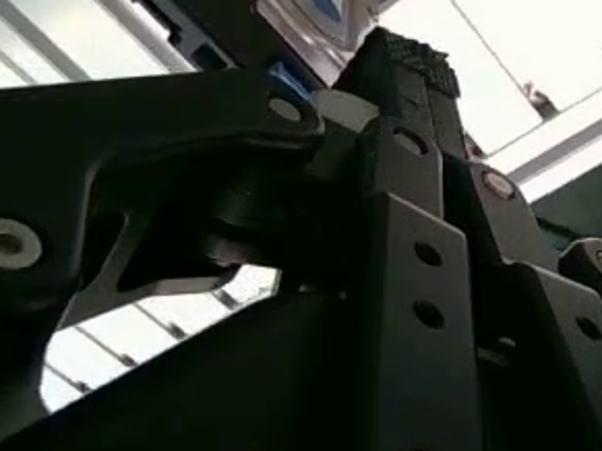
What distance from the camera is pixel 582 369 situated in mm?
85

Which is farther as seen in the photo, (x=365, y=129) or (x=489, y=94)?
(x=489, y=94)

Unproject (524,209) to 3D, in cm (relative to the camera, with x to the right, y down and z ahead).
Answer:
(3.5, -0.2, 12.6)

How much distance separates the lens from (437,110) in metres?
0.14

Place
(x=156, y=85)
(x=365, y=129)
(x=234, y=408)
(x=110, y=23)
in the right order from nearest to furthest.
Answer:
(x=234, y=408)
(x=156, y=85)
(x=365, y=129)
(x=110, y=23)

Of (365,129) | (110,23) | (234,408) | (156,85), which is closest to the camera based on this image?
(234,408)

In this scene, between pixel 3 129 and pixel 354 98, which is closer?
pixel 3 129

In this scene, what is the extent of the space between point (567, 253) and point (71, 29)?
29.6cm

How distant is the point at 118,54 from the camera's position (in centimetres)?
37.0

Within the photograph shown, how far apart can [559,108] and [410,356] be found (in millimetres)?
319

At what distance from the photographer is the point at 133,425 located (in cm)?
6.9

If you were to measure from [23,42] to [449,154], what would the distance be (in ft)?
0.95

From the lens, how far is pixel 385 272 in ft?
0.29

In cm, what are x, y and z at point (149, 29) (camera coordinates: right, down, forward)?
(-6.7, -8.7, 36.1)

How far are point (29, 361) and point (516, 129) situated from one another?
0.33 meters

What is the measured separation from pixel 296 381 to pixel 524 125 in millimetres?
321

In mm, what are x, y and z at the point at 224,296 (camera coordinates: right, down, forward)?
(-41, 38, 460)

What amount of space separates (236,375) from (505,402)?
31 millimetres

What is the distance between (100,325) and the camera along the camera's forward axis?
481 millimetres

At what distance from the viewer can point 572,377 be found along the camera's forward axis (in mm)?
84

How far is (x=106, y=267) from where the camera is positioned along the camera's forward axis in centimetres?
9.8

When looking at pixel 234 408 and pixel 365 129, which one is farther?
pixel 365 129

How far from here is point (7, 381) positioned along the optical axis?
7.6cm
